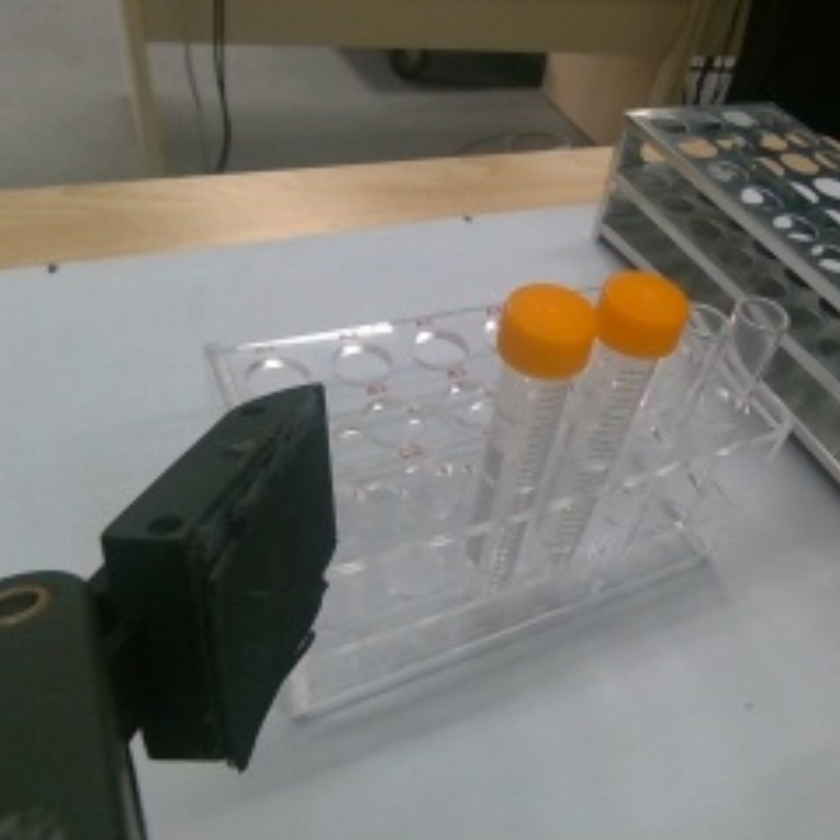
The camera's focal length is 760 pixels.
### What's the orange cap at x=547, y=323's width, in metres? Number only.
0.019

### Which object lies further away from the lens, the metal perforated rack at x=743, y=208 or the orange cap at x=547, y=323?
metal perforated rack

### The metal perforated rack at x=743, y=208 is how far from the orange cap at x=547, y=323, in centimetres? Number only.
19.8

